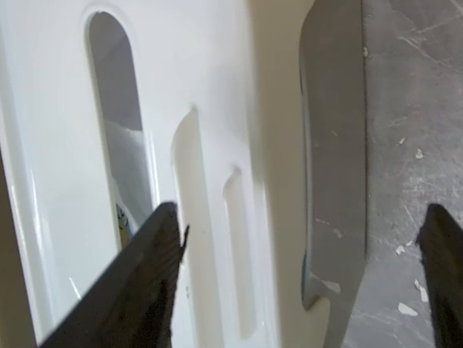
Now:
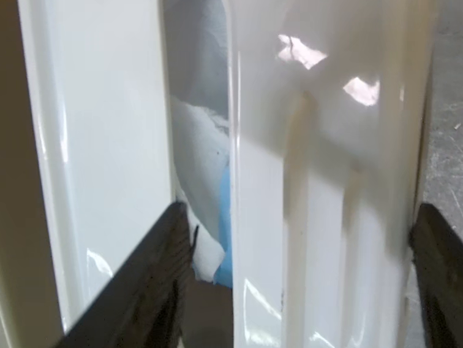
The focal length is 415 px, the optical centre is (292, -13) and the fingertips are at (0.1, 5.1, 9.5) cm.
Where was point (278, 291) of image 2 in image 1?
[184, 286]
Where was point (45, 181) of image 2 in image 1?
[14, 206]
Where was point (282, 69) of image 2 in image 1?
[173, 89]
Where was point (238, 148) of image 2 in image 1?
[153, 162]
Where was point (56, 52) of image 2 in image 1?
[14, 89]
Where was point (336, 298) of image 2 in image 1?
[233, 292]
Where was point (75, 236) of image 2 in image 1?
[41, 253]
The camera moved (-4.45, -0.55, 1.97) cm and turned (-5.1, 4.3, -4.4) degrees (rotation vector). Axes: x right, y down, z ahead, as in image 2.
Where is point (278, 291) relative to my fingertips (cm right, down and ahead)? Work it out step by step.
In image 1: (184, 286)
Lens distortion: small
Without the rotation = (184, 286) rotated by (5.1, -4.3, 4.4) degrees = (137, 230)
Disparity in x = 137 - 278 = -141 px
Pixels from centre = 137 - 292 = -155 px
Depth = (focal length * move right - pixels from centre * move ahead) / disparity = (415 * (-4.45) - (-155) * 1.97) / (-141) = (-1846.75 - (-305.35)) / (-141) = -1541.4 / (-141) = 10.9 cm
Right of the camera ~ -0.4 cm
Down from the camera ~ 7.5 cm
Offset = (right, down, depth) - fingertips = (-0.4, 7.5, 10.9) - (0.1, 5.1, 9.5) = (-0.5, 2.4, 1.4) cm
Would closing now pinch that exact spot? no
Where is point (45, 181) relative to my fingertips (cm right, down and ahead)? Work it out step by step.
In image 1: (14, 206)
Lens distortion: small
Without the rotation = (14, 206) rotated by (5.1, -4.3, 4.4) degrees = (-36, 148)
Disparity in x = -36 - 45 = -81 px
Pixels from centre = -36 - 292 = -328 px
Depth = (focal length * move right - pixels from centre * move ahead) / disparity = (415 * (-4.45) - (-328) * 1.97) / (-81) = (-1846.75 - (-646.16)) / (-81) = -1200.59 / (-81) = 14.8 cm
Right of the camera ~ -8.9 cm
Down from the camera ~ 6.5 cm
Offset = (right, down, depth) - fingertips = (-8.9, 6.5, 14.8) - (0.1, 5.1, 9.5) = (-9.0, 1.4, 5.3) cm
Would closing now pinch that exact spot? no
